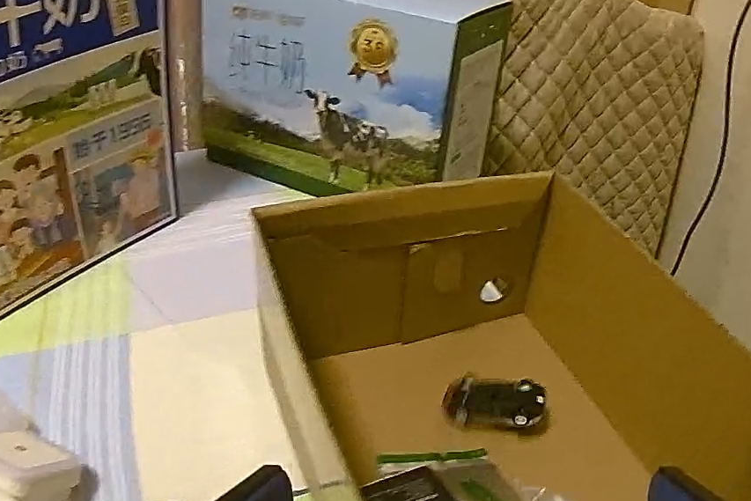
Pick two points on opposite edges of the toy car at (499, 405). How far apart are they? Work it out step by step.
Actual size ≈ 6.9 cm
Edges: (442, 402), (547, 408)
Size in the image = √((547 − 442)² + (408 − 402)²) = 105 px
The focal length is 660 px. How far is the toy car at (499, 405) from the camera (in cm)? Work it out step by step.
Depth = focal length × actual size / size in the image = 660 × 6.9 / 105 = 43.4 cm
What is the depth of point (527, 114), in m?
0.754
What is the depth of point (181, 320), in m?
0.461
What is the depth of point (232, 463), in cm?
37.6
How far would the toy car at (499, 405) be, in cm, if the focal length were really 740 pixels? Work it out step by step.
Depth = focal length × actual size / size in the image = 740 × 6.9 / 105 = 48.6 cm
